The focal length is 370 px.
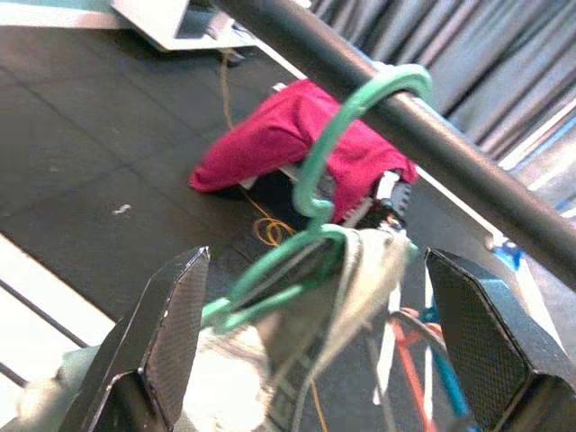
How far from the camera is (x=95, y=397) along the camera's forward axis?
0.06 m

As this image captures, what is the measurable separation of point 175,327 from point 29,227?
101.9 cm

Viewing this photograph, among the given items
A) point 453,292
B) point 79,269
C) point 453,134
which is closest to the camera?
point 453,292

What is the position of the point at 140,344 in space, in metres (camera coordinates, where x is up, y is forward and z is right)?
(-0.025, 0.069, -0.028)

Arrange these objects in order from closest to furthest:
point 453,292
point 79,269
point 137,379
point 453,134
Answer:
1. point 137,379
2. point 453,292
3. point 453,134
4. point 79,269

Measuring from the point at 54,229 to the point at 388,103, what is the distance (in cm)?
101.6

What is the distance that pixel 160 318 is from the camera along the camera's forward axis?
0.243ft

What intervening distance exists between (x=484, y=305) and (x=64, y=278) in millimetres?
988

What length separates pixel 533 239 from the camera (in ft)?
0.41

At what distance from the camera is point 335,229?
0.500ft

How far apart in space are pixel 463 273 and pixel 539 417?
0.03m

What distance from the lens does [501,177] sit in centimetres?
12.7

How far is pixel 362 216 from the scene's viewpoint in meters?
1.18

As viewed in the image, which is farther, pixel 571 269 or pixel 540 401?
pixel 571 269

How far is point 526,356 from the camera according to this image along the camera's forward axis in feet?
0.22

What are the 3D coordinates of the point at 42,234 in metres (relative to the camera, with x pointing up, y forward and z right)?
(-0.059, 0.899, -0.607)

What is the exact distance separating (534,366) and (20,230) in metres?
1.07

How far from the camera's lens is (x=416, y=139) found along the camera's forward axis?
0.422ft

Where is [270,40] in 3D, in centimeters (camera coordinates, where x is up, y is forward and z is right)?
(6.3, 13.5, -0.7)

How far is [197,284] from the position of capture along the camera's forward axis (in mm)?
98

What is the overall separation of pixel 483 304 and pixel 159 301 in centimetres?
7.0

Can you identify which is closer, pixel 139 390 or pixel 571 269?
pixel 139 390
